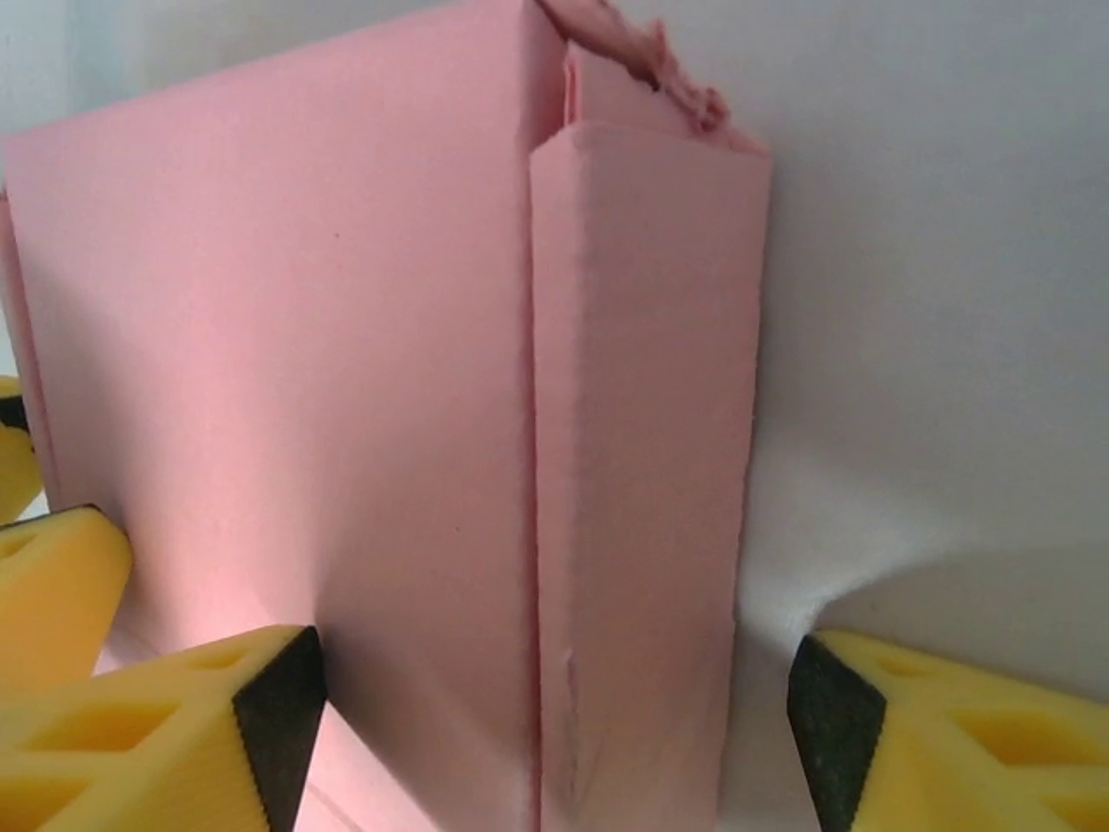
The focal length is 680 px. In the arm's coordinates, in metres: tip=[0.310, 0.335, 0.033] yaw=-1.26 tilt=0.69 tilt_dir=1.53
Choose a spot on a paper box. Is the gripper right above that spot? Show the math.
Paper box: at (347, 399)
Spot straight below the gripper: (560, 659)
Error right in the image ≈ -0.016 m
Error up in the image ≈ 0.038 m
Image right, in the arm's axes = (cos(yaw), sin(yaw)) = (cos(-1.26), sin(-1.26)) = (0.306, -0.952)
Image up, in the arm's axes = (-sin(yaw), cos(yaw)) = (0.952, 0.306)
Move = error right · image right + error up · image up = -0.016 · (0.306, -0.952) + 0.038 · (0.952, 0.306) = (0.031, 0.027) m
Goal = tip + move = (0.310, 0.335) + (0.031, 0.027) = (0.341, 0.362) m
Distance to move = √(0.031² + 0.027²) = 0.041 m
Lined up (within 0.02 m)? 0.041 ≥ 0.02, so no
